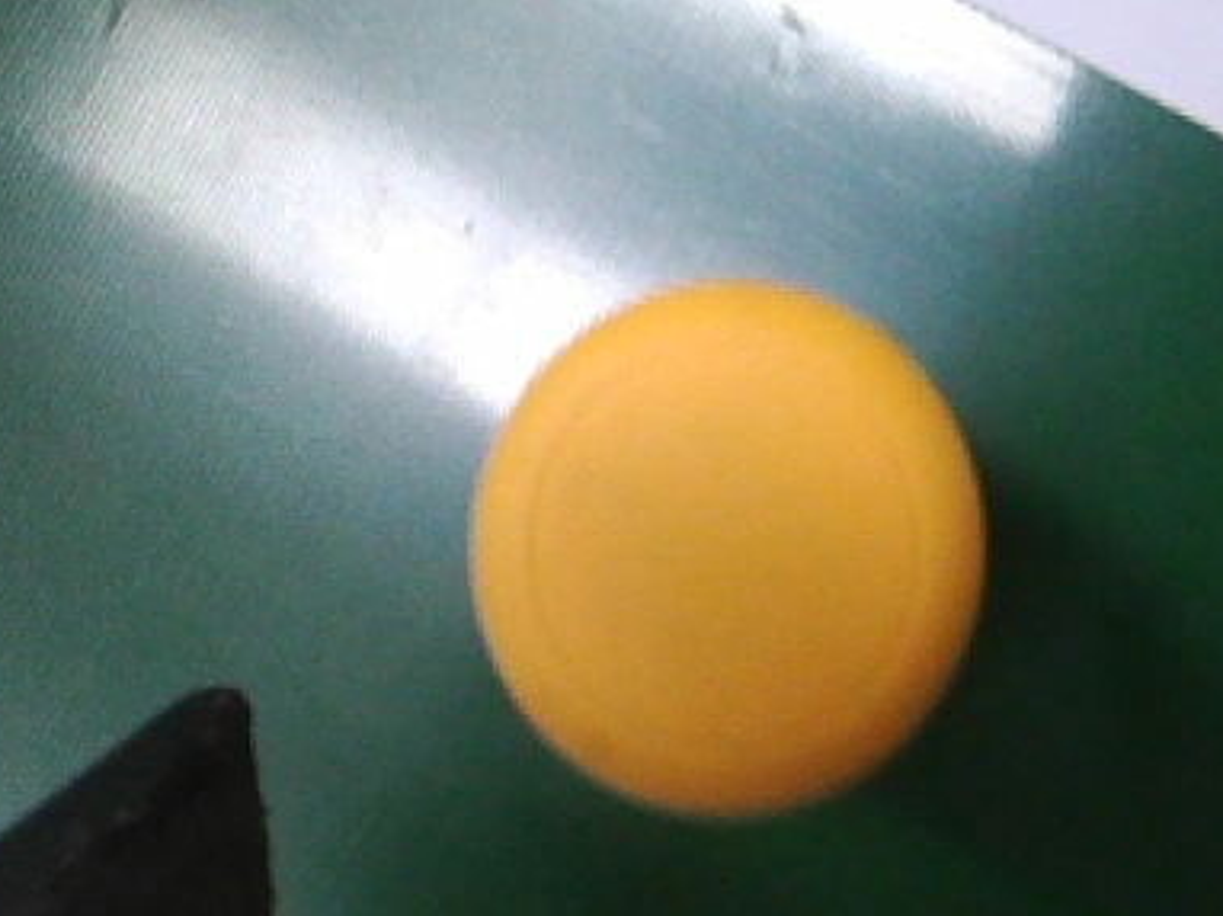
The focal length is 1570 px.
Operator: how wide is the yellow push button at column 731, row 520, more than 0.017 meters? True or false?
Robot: true
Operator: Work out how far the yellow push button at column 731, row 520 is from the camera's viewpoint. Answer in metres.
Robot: about 0.116 meters
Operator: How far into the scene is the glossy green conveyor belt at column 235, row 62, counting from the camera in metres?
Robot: about 0.196 meters
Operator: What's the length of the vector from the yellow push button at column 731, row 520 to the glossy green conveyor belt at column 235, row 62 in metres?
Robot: about 0.112 meters
